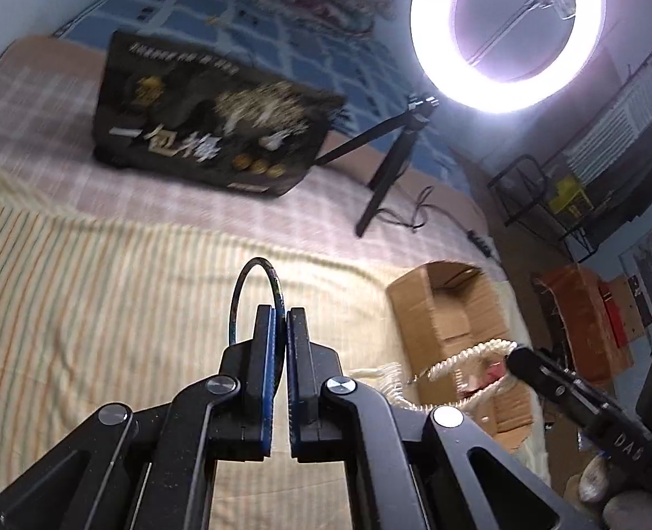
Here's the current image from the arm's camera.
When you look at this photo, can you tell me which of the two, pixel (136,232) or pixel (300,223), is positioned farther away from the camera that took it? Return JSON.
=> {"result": "pixel (300,223)"}
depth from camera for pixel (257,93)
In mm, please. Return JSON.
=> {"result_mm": 286}
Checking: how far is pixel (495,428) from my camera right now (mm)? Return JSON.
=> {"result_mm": 427}
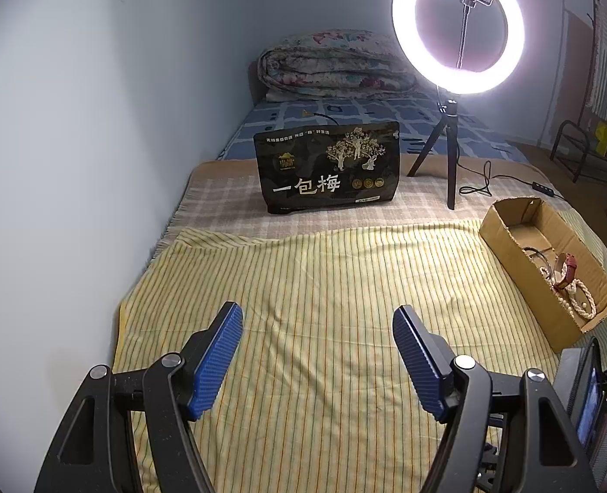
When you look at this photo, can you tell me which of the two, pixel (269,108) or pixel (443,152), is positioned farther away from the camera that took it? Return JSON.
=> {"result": "pixel (269,108)"}
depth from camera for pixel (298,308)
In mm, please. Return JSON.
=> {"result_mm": 326}
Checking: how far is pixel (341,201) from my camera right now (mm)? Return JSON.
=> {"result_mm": 453}
